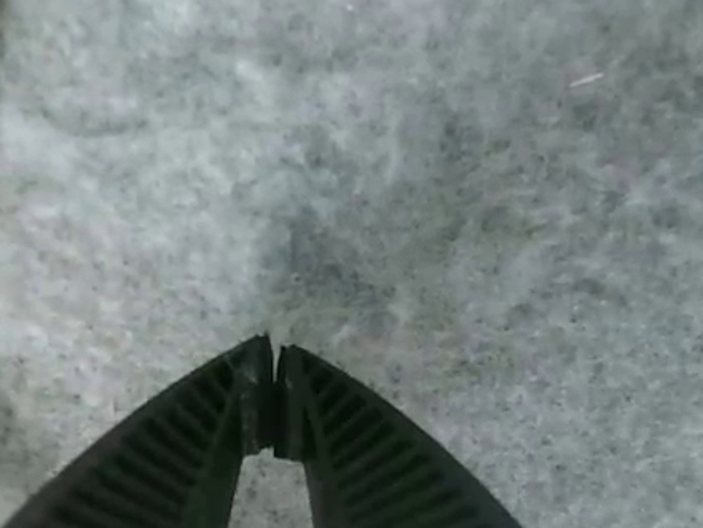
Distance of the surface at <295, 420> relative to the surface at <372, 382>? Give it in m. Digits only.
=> 0.026
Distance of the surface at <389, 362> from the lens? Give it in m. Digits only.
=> 0.131
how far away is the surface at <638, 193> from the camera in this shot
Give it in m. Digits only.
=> 0.121
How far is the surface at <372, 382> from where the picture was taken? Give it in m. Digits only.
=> 0.132
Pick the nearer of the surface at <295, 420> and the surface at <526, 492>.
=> surface at <295, 420>
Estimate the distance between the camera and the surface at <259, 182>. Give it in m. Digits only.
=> 0.118
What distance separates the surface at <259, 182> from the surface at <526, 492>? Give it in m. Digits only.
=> 0.080
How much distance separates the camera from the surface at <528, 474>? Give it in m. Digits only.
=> 0.142
